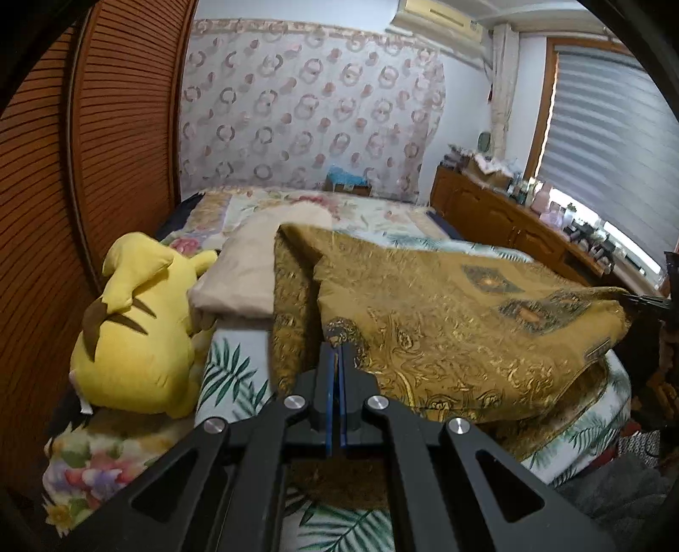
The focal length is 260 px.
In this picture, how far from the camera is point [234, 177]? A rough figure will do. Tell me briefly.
Point [234, 177] lies at roughly 190 cm from the camera.
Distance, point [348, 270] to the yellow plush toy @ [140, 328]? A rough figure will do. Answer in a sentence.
In the real scene, point [348, 270] and the yellow plush toy @ [140, 328] are separated by 34 cm, point to point.
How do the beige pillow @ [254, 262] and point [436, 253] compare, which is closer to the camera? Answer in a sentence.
In this photo, of the beige pillow @ [254, 262] and point [436, 253], the one closer to the camera is the beige pillow @ [254, 262].
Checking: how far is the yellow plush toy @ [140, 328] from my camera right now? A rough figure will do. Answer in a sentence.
From where the picture was taken, the yellow plush toy @ [140, 328] is about 32 cm away.
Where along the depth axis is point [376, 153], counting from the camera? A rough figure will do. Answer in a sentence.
Seen from the camera, point [376, 153] lies at a depth of 201 cm.
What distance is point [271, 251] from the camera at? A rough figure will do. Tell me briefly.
The image puts point [271, 251] at a depth of 33 cm.
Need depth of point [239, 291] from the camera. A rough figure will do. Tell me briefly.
The z-distance from the camera to point [239, 291] is 26 cm.
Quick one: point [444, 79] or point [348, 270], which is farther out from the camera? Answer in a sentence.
When point [348, 270] and point [444, 79] are compared by camera distance, the farther is point [444, 79].
